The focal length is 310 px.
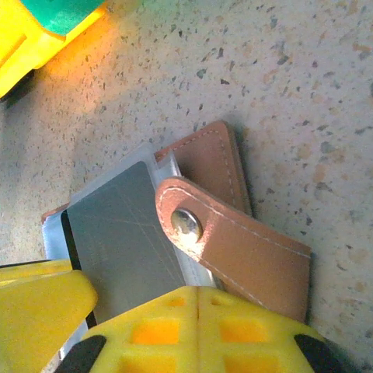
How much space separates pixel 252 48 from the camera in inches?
3.53

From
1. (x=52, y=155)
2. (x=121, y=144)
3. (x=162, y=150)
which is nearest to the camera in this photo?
(x=162, y=150)

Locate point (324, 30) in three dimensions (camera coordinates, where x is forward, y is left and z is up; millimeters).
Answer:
(74, -34, 39)

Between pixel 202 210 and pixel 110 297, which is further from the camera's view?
pixel 110 297

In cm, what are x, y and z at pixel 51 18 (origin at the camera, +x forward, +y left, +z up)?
(11.8, 5.2, 6.5)

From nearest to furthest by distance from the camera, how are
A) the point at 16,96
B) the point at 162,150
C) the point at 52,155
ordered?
the point at 162,150, the point at 52,155, the point at 16,96

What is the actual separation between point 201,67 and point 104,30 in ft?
0.268

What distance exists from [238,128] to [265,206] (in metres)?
0.025

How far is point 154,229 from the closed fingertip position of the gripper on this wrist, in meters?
0.028

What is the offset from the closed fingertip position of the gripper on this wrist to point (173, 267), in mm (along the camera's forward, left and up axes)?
(4, 8, 10)

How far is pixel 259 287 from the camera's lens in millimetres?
73

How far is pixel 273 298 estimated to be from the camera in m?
0.073

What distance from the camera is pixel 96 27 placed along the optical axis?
16.6 cm

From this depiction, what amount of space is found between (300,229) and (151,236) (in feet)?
0.162

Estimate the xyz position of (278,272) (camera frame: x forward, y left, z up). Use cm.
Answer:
(7.1, -2.2, -2.0)

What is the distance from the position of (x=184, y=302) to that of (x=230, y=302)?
0.47 inches

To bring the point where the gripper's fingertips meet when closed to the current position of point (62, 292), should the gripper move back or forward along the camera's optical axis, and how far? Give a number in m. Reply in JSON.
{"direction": "forward", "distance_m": 0.020}

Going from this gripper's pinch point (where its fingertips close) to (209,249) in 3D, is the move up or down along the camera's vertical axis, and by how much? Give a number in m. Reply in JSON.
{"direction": "up", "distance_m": 0.020}

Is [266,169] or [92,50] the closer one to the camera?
[266,169]

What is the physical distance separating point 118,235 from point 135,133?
47 mm

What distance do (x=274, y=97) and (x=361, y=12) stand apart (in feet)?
0.088

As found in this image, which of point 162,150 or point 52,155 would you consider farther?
point 52,155

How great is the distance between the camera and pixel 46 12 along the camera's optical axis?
11.7 cm

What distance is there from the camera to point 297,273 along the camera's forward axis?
0.070 meters

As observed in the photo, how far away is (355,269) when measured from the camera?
6.8 centimetres

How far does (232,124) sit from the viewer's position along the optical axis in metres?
0.095

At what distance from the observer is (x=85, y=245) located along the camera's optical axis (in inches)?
5.13
